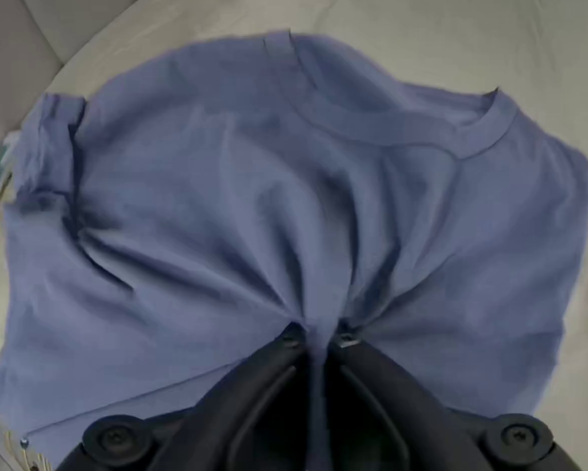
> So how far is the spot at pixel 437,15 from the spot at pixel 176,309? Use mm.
Taking depth into account, the spot at pixel 437,15 and the spot at pixel 176,309 are 346mm apart.
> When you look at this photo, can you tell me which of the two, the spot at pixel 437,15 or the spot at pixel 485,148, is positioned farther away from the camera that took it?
Between the spot at pixel 437,15 and the spot at pixel 485,148, the more distant from the lens is the spot at pixel 437,15.
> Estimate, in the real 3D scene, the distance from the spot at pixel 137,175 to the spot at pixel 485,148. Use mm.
The estimated distance from the spot at pixel 485,148 to the spot at pixel 137,175 is 236mm.
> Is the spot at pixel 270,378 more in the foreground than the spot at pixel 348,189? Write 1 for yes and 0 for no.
1
